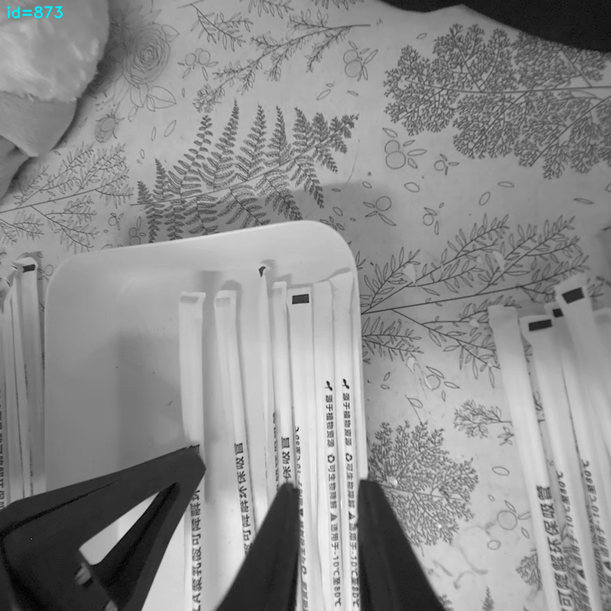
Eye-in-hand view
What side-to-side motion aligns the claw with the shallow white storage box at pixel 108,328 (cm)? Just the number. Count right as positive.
-15.0
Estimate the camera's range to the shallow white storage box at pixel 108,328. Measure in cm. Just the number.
23.2
